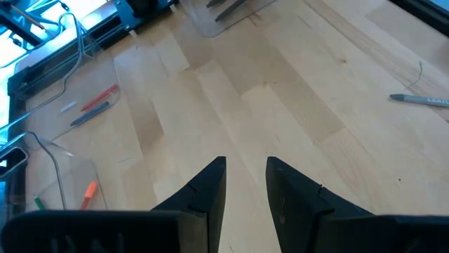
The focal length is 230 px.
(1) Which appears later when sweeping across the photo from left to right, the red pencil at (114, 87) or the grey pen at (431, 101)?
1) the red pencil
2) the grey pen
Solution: 2) the grey pen
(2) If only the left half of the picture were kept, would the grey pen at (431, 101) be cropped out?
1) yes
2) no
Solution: 1) yes
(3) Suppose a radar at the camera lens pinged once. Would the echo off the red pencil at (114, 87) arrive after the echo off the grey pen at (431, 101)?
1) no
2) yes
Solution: 2) yes
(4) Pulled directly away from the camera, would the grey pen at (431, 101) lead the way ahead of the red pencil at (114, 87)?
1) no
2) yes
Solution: 1) no
